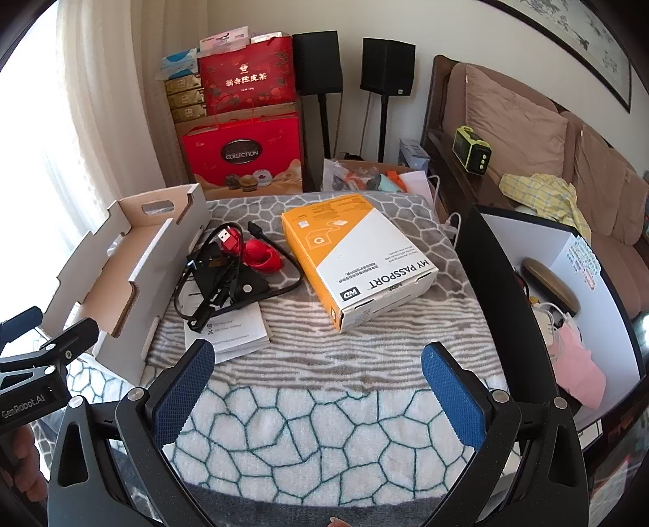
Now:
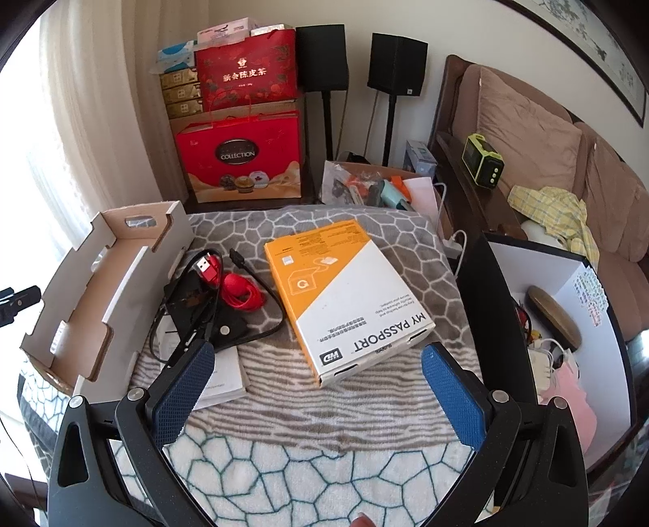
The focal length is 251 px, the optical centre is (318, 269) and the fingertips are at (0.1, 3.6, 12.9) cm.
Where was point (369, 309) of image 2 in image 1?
[379, 256]
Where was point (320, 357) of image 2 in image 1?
[340, 294]
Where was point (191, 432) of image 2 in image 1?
[214, 386]
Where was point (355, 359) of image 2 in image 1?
[371, 295]
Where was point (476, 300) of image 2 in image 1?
[474, 264]
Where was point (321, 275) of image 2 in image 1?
[335, 233]
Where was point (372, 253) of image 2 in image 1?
[376, 216]
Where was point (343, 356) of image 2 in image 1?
[361, 292]
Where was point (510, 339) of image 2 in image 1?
[511, 295]
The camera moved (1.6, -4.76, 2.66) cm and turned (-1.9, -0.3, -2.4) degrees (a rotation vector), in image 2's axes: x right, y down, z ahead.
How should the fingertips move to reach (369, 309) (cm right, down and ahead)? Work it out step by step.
In image 1: (379, 256)
Lens distortion: small
Without the rotation = (379, 256) rotated by (1.9, 0.3, 2.4) degrees = (381, 250)
Disparity in y = 250 - 309 = -59 px
Pixels from centre = 250 - 269 = -19 px
Depth = (focal length · move down - pixels from centre · move ahead) / disparity = (251 · (-4.76) - (-19) · 2.66) / (-59) = (-1194.76 - (-50.54)) / (-59) = -1144.22 / (-59) = 19.4 cm
Right of the camera = (x - centre x) · depth / focal length = (369 - 318) · 19.4 / 251 = 3.9 cm
Down from the camera = (y - centre y) · depth / focal length = (309 - 269) · 19.4 / 251 = 3.1 cm
Offset = (right, down, depth) - fingertips = (3.9, 3.1, 19.4) - (0.1, 3.6, 12.9) = (3.8, -0.5, 6.5) cm
If I closed now, would that point be between the fingertips? no
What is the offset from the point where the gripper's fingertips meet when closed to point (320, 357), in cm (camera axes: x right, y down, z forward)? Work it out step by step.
In image 1: (340, 294)
Lens distortion: small
Without the rotation = (340, 294) rotated by (1.9, 0.3, 2.4) degrees = (340, 287)
Disparity in y = 287 - 357 = -70 px
Pixels from centre = 287 - 269 = 18 px
Depth = (focal length · move down - pixels from centre · move ahead) / disparity = (251 · (-4.76) - 18 · 2.66) / (-70) = (-1194.76 - 47.88) / (-70) = -1242.64 / (-70) = 17.8 cm
Right of the camera ≈ 0.2 cm
Down from the camera ≈ 6.5 cm
Offset = (right, down, depth) - fingertips = (0.2, 6.5, 17.8) - (0.1, 3.6, 12.9) = (0.1, 2.9, 4.9) cm
If I closed now, would that point be between the fingertips? no
